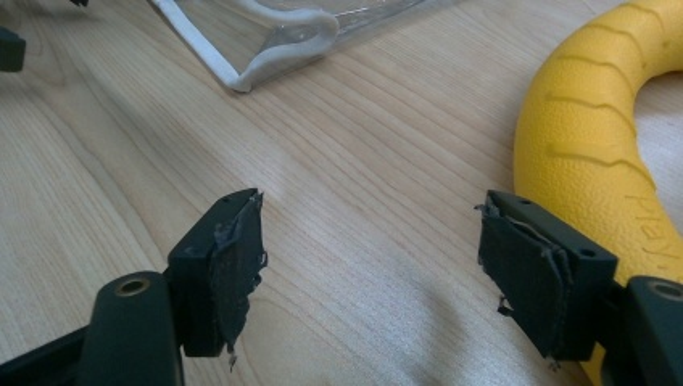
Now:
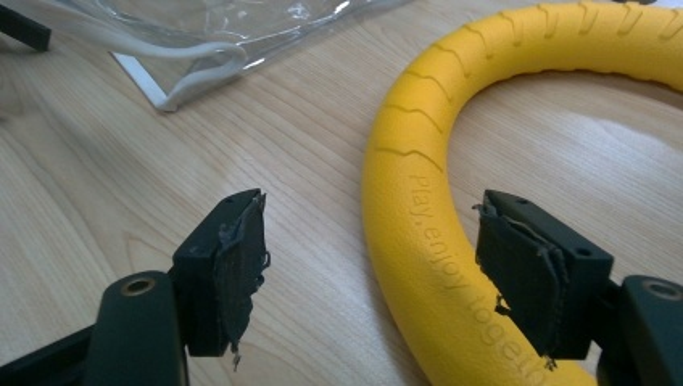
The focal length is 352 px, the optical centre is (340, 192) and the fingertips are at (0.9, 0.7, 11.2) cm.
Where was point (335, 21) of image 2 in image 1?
[427, 1]
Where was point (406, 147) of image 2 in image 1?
[609, 154]
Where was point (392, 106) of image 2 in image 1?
[562, 100]
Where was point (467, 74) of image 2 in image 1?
[644, 65]
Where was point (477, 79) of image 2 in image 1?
[649, 72]
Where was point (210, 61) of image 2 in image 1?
[286, 37]
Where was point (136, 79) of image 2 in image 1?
[199, 52]
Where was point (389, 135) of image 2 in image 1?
[572, 138]
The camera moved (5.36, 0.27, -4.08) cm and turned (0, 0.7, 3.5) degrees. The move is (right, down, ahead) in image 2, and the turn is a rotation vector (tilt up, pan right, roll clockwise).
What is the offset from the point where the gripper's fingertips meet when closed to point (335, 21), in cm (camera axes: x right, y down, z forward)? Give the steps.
In image 1: (427, 1)
Lens distortion: small
Without the rotation = (427, 1) rotated by (0, -0.7, -3.5) degrees = (411, -3)
Parallax in x = 411 − 335 = 76 px
Pixels from centre = 411 − 340 = 71 px
Depth = (focal length × move right − pixels from centre × move ahead) / parallax = (352 × 5.36 − 71 × (-4.08)) / 76 = (1886.72 − (-289.68)) / 76 = 2176.4 / 76 = 28.6 cm
Right of the camera ≈ -0.4 cm
Down from the camera ≈ -14.1 cm
Offset = (right, down, depth) − fingertips = (-0.4, -14.1, 28.6) − (0.9, 0.7, 11.2) = (-1.3, -14.8, 17.4) cm
Between the fingers? no
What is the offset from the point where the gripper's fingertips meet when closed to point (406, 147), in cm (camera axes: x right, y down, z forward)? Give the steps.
In image 1: (609, 154)
Lens distortion: small
Without the rotation = (609, 154) rotated by (0, -0.7, -3.5) degrees = (599, 138)
Parallax in x = 599 − 406 = 193 px
Pixels from centre = 599 − 340 = 259 px
Depth = (focal length × move right − pixels from centre × move ahead) / parallax = (352 × 5.36 − 259 × (-4.08)) / 193 = (1886.72 − (-1056.72)) / 193 = 2943.44 / 193 = 15.3 cm
Right of the camera = (x − centre x) × depth / focal length = (406 − 340) × 15.3 / 352 = 2.9 cm
Down from the camera = (y − centre y) × depth / focal length = (147 − 192) × 15.3 / 352 = -2.0 cm
Offset = (right, down, depth) − fingertips = (2.9, -2.0, 15.3) − (0.9, 0.7, 11.2) = (2.0, -2.7, 4.1) cm
Between the fingers? no
